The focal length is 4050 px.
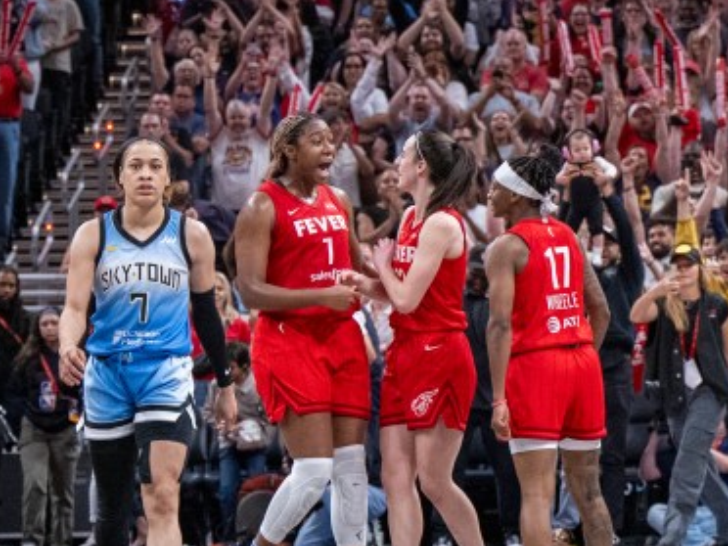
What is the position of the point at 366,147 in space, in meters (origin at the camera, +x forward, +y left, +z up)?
(35.88, -0.03, 1.11)

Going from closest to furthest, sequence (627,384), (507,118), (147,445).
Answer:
(147,445) < (627,384) < (507,118)

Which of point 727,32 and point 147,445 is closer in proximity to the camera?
point 147,445

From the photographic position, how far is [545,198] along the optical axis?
17.8 metres

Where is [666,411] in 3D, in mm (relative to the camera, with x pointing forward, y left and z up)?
(27874, -2082, -957)

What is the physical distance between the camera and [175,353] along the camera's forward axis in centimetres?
1611

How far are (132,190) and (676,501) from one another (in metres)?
11.4

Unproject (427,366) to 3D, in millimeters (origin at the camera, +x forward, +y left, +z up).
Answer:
(17685, -278, -410)

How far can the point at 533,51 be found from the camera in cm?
3774

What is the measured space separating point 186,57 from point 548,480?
20725 mm

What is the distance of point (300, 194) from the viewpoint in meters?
17.7

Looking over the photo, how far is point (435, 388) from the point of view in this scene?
58.0ft

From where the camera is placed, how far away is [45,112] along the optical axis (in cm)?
3981

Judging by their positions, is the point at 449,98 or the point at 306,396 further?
the point at 449,98

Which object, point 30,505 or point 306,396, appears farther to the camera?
point 30,505

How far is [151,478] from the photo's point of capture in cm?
1584

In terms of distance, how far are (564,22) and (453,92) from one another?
1683 millimetres

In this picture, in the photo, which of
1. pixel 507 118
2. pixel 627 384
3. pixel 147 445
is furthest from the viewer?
pixel 507 118

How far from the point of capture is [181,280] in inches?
638

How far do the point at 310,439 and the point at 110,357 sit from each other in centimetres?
150

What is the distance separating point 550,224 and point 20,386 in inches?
533

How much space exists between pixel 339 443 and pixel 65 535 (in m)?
13.4

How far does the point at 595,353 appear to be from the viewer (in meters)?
18.2
